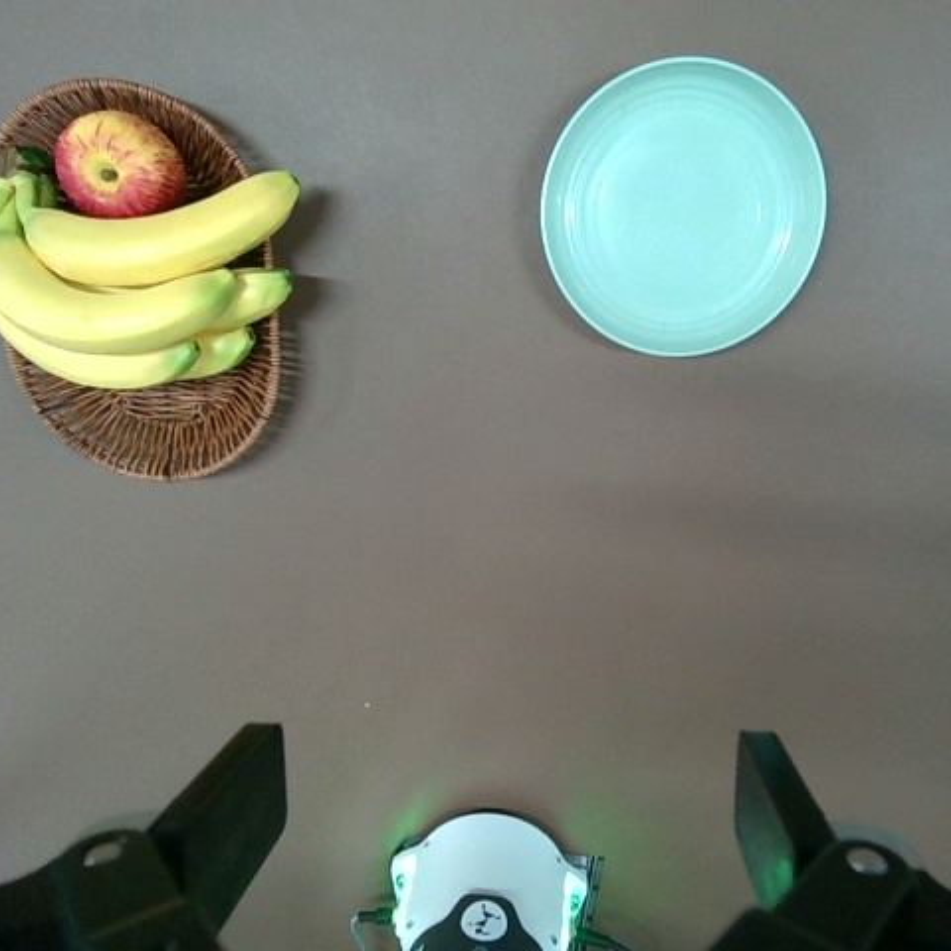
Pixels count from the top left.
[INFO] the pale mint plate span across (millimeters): 200
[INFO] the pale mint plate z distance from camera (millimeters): 550
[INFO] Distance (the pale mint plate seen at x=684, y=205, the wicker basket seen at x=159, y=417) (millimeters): 432
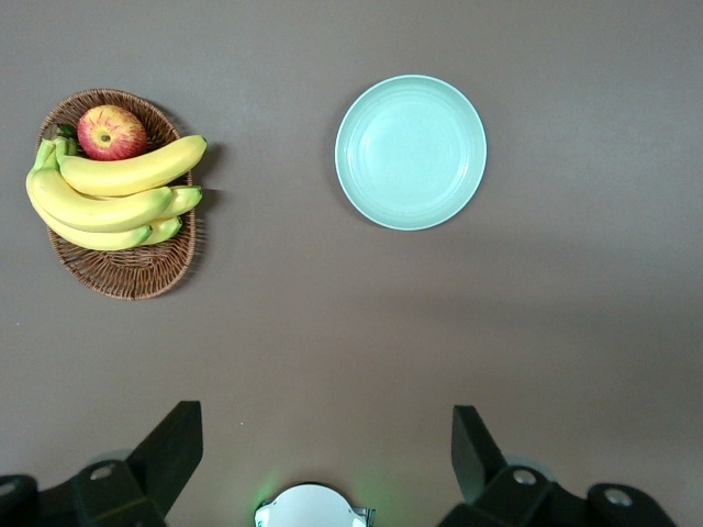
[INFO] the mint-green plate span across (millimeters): 199
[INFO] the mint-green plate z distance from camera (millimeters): 575
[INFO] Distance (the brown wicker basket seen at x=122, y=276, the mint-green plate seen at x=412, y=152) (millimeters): 446
